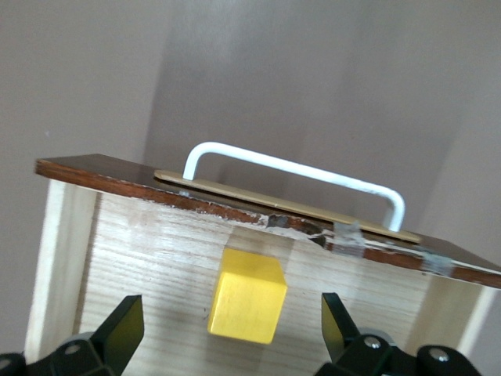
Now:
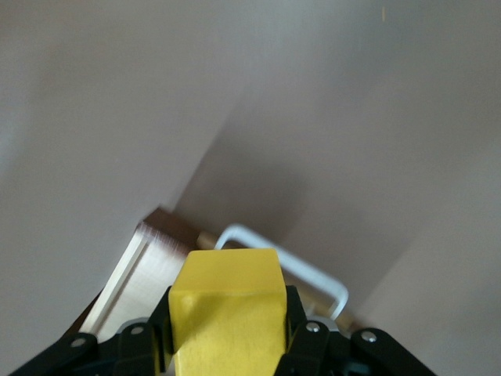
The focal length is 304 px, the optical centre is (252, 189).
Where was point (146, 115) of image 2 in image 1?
[63, 60]
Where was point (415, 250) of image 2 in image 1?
[468, 129]
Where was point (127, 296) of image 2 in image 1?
[97, 294]
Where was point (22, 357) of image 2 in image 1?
out of view
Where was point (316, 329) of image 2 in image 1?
on the gripper
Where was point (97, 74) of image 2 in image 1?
out of view
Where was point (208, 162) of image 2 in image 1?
[163, 97]
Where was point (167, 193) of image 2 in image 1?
[126, 156]
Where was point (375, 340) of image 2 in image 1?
on the gripper
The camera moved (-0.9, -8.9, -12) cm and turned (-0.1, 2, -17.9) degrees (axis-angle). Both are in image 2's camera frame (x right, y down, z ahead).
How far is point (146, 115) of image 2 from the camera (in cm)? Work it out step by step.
In image 1: (63, 60)
Lens distortion: small
Without the rotation = (63, 60) rotated by (0.1, -2, 17.9) degrees = (98, 2)
Shift in y = 2 − 115 = -113 px
Pixels from centre = 2 − 189 = -187 px
Depth = (focal length × move down − pixels from centre × move ahead) ÷ shift = (304 × (-8.9) − (-187) × (-12)) ÷ (-113) = (-2705.6 − 2244) ÷ (-113) = -4949.6 ÷ (-113) = 43.8 cm
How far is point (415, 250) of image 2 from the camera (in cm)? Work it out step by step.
In image 1: (468, 129)
Lens distortion: small
Without the rotation = (468, 129) rotated by (0.1, -2, 17.9) degrees = (460, 196)
Shift in y = 196 − 250 = -54 px
Pixels from centre = 196 − 189 = 7 px
Depth = (focal length × move down − pixels from centre × move ahead) ÷ shift = (304 × (-8.9) − 7 × (-12)) ÷ (-54) = (-2705.6 − (-84)) ÷ (-54) = -2621.6 ÷ (-54) = 48.5 cm
